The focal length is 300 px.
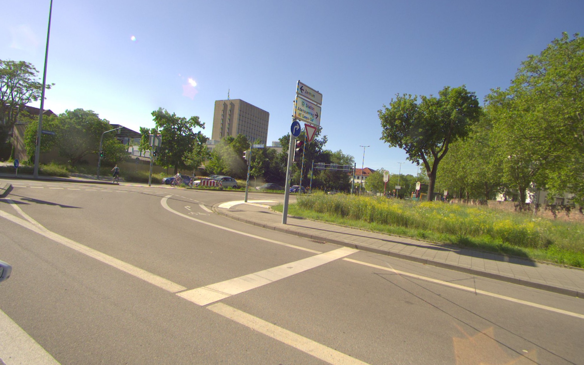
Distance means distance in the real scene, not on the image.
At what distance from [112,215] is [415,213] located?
1302 centimetres

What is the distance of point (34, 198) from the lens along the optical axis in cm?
1100

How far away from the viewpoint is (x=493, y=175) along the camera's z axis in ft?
123

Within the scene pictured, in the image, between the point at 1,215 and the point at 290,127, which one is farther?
the point at 290,127

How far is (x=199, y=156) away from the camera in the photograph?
54678 mm

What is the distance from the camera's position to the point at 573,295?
648cm

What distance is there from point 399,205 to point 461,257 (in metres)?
7.98

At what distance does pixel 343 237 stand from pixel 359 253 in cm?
175

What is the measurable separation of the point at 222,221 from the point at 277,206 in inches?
229

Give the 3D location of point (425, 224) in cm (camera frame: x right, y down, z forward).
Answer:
(557, 137, 1263)

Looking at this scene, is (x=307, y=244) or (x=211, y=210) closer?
(x=307, y=244)

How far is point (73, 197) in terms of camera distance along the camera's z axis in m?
12.5

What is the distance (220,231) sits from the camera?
30.2 ft

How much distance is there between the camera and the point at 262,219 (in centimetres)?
1238

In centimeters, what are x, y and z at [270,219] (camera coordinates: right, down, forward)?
(-95, 115, 1253)

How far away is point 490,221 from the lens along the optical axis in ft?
42.1

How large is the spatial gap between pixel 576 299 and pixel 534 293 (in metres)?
0.80

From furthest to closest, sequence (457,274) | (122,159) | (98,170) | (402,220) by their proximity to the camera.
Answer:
(122,159) > (98,170) > (402,220) > (457,274)

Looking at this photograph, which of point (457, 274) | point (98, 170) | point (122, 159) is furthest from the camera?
point (122, 159)

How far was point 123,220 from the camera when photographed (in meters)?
8.74

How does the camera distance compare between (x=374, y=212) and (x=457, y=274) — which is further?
(x=374, y=212)

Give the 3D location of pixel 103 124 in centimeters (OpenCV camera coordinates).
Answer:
(-2447, -815, 3867)

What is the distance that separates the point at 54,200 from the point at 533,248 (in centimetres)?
1725
